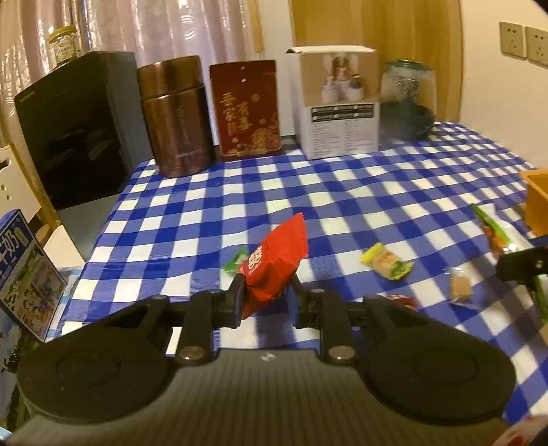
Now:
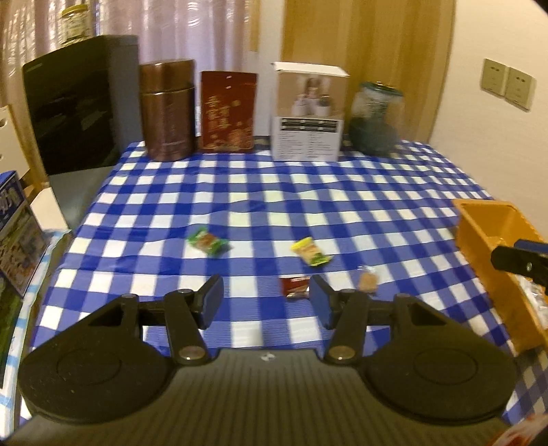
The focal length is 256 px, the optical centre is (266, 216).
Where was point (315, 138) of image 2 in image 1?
[351, 126]
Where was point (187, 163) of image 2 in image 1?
[208, 175]
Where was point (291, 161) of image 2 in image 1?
[329, 157]
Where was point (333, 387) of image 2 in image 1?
on the gripper
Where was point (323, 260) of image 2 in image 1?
[405, 270]
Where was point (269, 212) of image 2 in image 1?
[321, 219]
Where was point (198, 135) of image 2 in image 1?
[215, 143]
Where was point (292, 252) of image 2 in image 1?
[363, 266]
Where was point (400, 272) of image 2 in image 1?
[485, 268]
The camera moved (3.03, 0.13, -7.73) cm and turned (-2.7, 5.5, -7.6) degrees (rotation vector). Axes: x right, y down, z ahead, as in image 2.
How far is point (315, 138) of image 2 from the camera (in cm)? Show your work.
In image 1: (351, 126)
Lens distortion: too large to triangulate
Estimated depth ≈ 47.3 cm
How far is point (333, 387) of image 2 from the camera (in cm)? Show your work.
In image 1: it moves with the camera, so can't triangulate
Estimated depth ≈ 4.8 cm
